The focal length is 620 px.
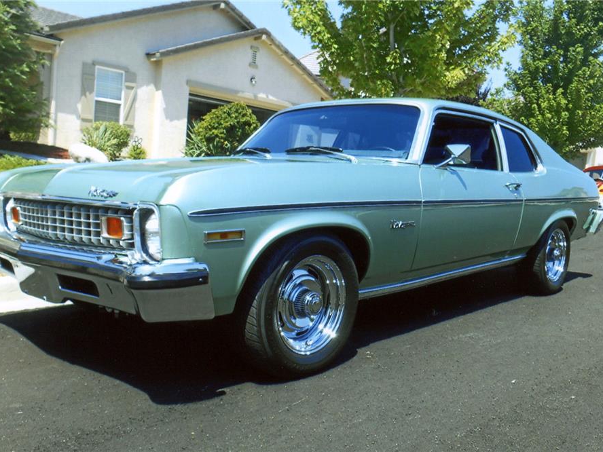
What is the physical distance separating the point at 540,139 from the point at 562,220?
2.61ft

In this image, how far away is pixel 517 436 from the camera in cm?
279

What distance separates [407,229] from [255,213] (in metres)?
1.21

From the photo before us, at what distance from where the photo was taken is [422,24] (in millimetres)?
11842

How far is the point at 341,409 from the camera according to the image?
297 centimetres

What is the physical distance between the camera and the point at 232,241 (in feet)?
9.47

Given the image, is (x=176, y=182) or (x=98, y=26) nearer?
(x=176, y=182)

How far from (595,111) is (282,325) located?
760 inches

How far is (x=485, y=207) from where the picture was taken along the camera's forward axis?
451 cm

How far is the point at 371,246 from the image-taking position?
11.8ft

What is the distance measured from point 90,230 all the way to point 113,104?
1246 cm

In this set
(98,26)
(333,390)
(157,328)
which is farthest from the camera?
(98,26)

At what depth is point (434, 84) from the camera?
39.1 ft

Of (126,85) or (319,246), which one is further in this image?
(126,85)

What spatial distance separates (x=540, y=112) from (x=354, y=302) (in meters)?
18.1

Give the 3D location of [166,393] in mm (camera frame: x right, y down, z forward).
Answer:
(-672, 833, 3054)

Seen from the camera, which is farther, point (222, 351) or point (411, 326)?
point (411, 326)

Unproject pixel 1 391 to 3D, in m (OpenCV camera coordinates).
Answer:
(-1.50, 0.83, 3.06)

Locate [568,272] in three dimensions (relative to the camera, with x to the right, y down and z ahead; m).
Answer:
(3.09, 0.54, 7.22)

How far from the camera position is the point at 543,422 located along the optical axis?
295cm

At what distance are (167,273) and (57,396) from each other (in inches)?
37.0

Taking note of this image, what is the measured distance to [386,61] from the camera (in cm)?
1189

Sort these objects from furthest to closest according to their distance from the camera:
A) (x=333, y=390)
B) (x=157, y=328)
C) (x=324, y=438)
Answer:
(x=157, y=328) > (x=333, y=390) > (x=324, y=438)
